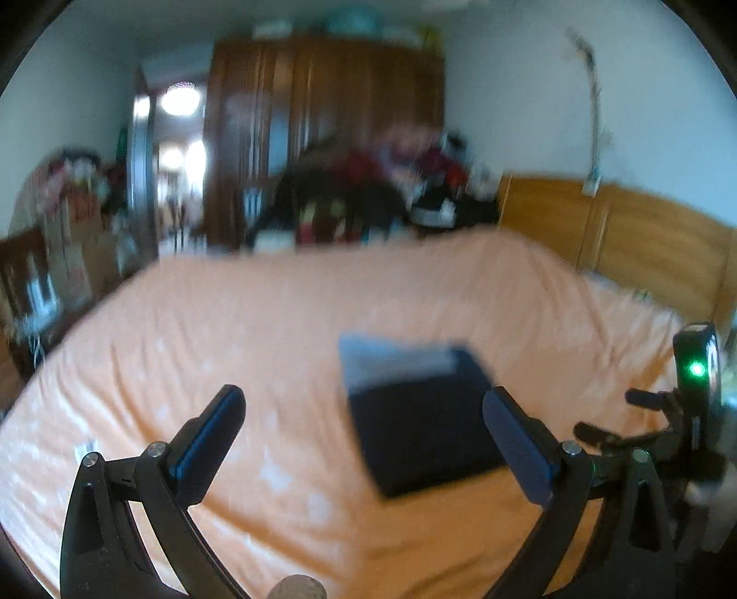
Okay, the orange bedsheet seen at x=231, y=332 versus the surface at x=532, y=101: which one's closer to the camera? orange bedsheet seen at x=231, y=332
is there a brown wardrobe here Yes
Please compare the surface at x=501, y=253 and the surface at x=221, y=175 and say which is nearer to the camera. surface at x=501, y=253
